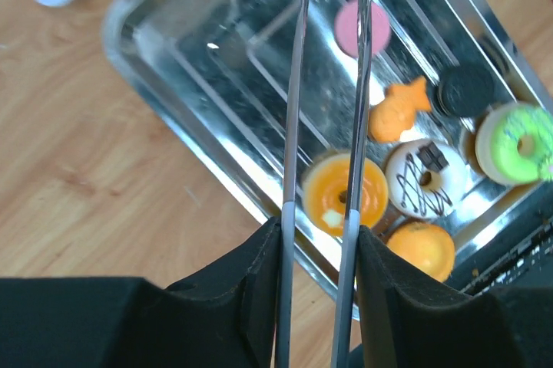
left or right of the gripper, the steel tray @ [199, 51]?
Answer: Left
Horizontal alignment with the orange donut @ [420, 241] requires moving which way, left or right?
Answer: Right
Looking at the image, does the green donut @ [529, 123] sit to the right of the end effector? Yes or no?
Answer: Yes
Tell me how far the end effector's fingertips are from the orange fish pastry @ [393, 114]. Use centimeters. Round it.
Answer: 15 centimeters
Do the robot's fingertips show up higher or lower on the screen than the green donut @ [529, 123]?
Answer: Lower
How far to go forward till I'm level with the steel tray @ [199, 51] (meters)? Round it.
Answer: 0.17 meters
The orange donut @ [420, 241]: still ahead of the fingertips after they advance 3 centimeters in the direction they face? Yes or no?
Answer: Yes
